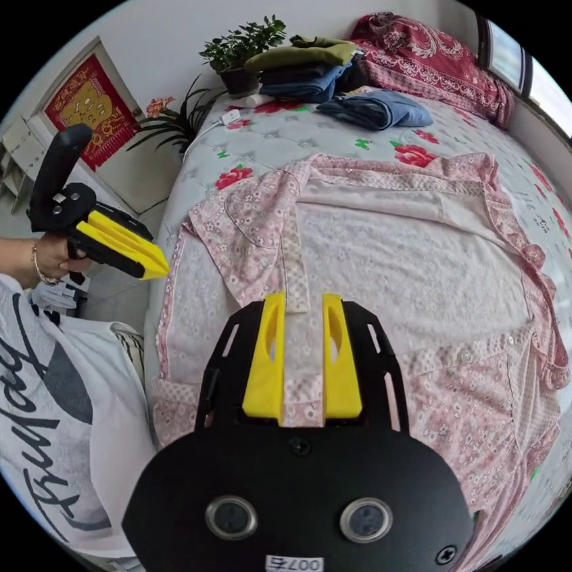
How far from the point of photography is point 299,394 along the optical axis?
0.155m

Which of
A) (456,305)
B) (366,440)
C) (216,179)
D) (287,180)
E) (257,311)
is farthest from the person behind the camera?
(216,179)

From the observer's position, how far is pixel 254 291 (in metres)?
0.197

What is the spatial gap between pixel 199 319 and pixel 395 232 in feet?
0.830

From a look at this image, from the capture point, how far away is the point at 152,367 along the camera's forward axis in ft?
0.612

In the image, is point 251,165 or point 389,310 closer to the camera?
point 389,310

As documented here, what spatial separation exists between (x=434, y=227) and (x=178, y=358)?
0.358 metres

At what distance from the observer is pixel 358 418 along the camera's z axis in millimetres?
53

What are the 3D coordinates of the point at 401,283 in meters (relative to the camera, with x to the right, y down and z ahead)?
(0.124, -0.004, 0.180)

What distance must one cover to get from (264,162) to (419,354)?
37.3cm

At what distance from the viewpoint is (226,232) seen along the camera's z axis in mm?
238

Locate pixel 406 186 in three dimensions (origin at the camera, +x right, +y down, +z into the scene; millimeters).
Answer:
(170, -147, 219)

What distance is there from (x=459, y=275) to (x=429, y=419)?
0.168m

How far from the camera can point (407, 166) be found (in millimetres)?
222

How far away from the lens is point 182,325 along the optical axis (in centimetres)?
20.0

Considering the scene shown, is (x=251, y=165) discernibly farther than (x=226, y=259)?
Yes

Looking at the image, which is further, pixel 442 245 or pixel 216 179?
pixel 216 179

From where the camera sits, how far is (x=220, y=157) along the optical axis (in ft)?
1.117

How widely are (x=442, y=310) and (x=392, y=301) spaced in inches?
2.45

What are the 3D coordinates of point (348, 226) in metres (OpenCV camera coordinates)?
(0.075, -0.073, 0.218)

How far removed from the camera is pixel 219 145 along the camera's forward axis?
368 millimetres

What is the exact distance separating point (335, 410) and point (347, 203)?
9.39 inches

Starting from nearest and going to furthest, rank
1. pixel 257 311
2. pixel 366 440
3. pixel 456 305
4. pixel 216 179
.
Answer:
pixel 366 440 < pixel 257 311 < pixel 456 305 < pixel 216 179
